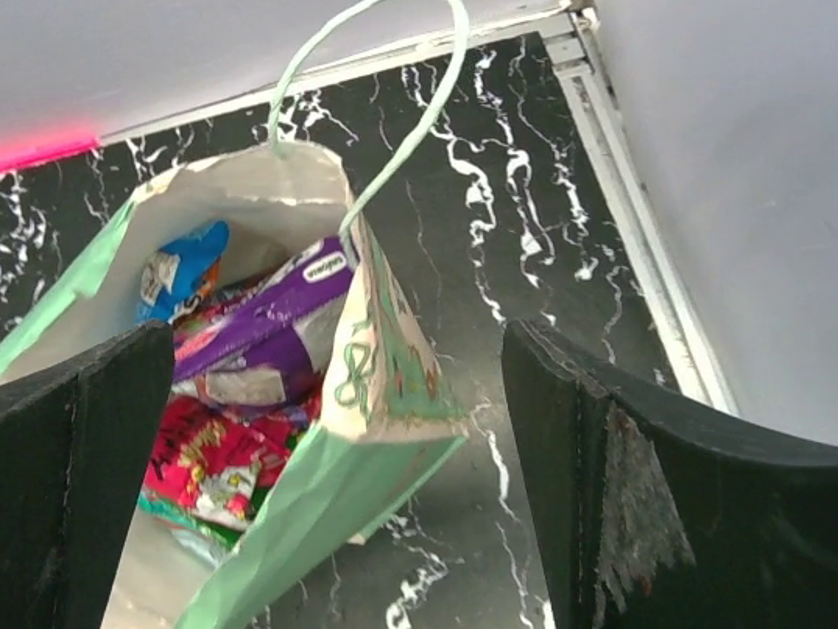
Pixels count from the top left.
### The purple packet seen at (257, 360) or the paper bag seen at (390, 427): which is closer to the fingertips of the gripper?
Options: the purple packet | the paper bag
the paper bag

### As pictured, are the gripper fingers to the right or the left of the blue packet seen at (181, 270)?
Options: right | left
right

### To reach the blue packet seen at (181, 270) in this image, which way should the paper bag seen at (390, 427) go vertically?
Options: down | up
up

